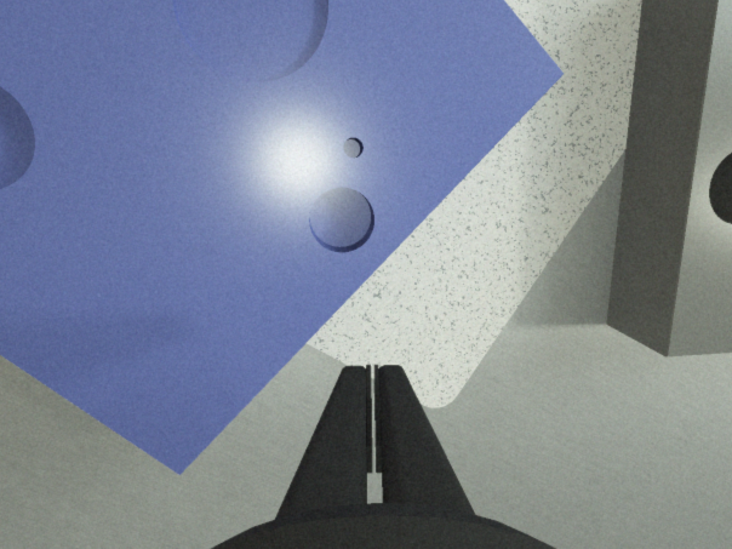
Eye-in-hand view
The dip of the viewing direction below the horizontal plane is 75 deg.
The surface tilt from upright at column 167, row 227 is 90 deg.
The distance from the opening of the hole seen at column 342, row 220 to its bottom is 1 cm.
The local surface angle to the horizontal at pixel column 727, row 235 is 0 deg.
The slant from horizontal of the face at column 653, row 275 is 90 deg.
